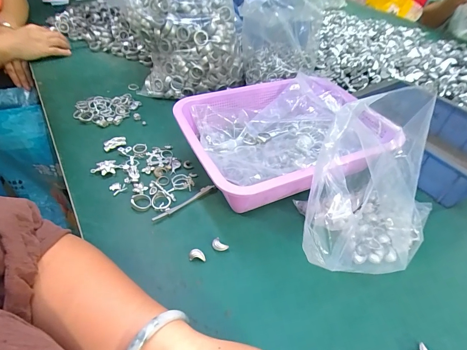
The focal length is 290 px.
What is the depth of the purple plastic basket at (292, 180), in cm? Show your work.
Opposite edges: (181, 132), (354, 97)
Real span ≈ 28.0 cm
Span in the image = √((354 - 181)² + (132 - 97)²) = 177 px
Depth = focal length × real span / span in the image = 290 × 28.0 / 177 = 45.9 cm
